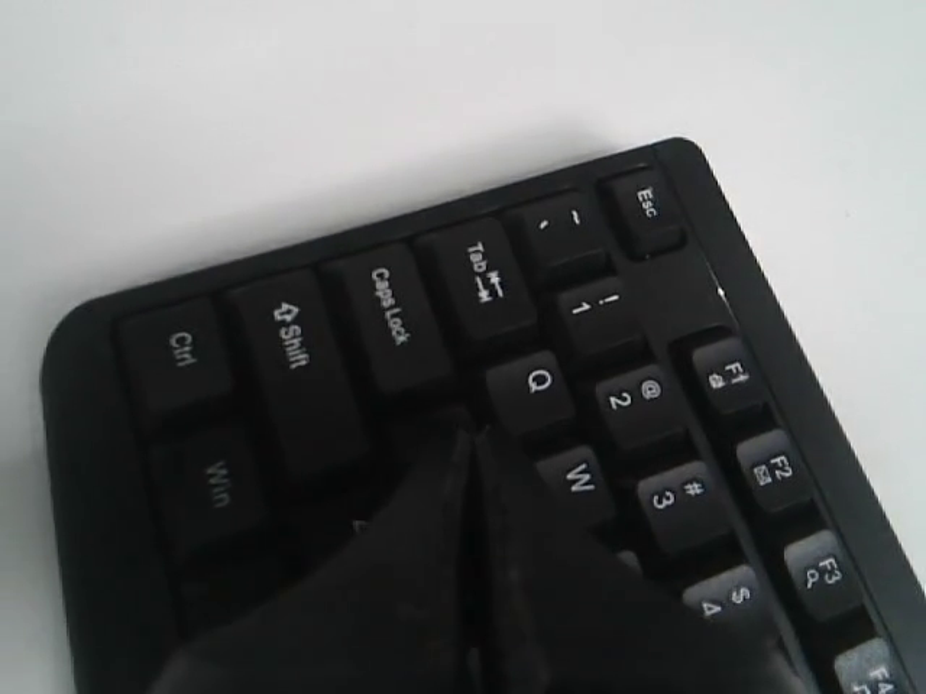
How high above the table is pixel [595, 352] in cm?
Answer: approximately 2.0 centimetres
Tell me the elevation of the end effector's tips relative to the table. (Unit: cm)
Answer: approximately 2.3 centimetres
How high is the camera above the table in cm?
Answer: approximately 14.5 centimetres
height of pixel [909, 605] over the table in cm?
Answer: approximately 2.1 centimetres
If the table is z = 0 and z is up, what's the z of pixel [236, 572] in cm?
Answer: approximately 1.7 centimetres
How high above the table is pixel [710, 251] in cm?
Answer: approximately 1.9 centimetres
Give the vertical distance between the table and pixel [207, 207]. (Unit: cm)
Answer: approximately 0.0 centimetres
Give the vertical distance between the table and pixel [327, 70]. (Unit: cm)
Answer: approximately 0.0 centimetres
